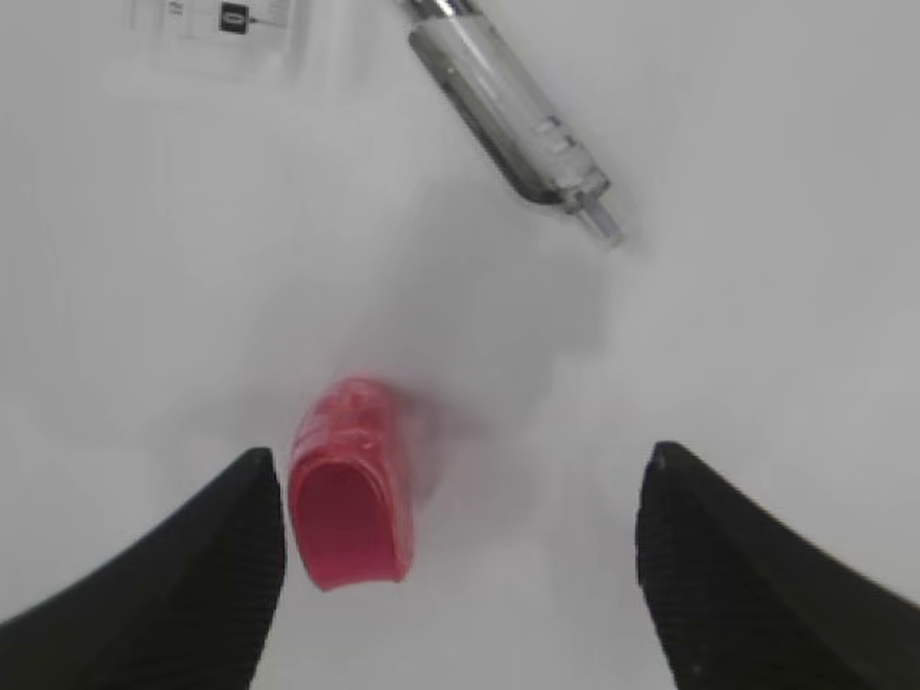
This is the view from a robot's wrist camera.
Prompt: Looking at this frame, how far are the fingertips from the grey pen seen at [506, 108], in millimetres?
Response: I estimate 69 mm.

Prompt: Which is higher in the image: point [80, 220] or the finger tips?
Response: In the image, point [80, 220] appears higher than the finger tips.

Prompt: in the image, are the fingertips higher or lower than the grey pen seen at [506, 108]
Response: The fingertips are lower in the image.

